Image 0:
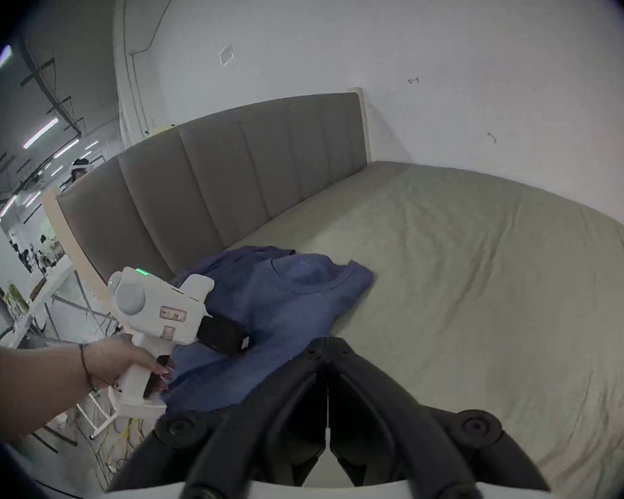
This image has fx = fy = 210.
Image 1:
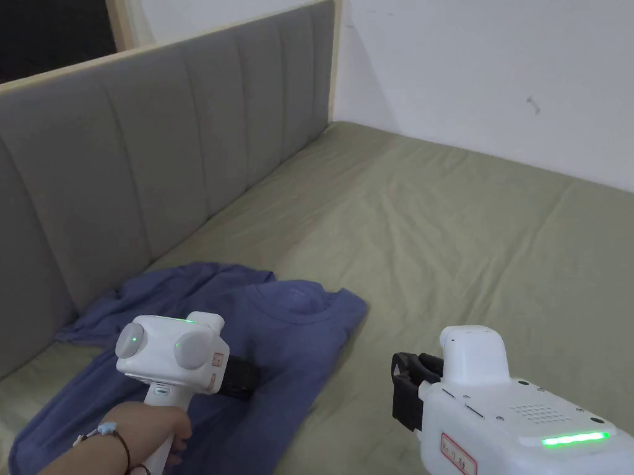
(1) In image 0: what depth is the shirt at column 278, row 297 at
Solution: Approximately 36.5 cm.
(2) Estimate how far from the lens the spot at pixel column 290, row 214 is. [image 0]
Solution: Approximately 66.4 cm.
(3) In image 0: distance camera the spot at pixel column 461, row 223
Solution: It's 43.0 cm away.
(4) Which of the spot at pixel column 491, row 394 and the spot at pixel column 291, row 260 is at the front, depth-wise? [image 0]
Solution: the spot at pixel column 491, row 394
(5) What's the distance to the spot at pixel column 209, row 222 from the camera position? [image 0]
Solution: It's roughly 52.7 cm from the lens.
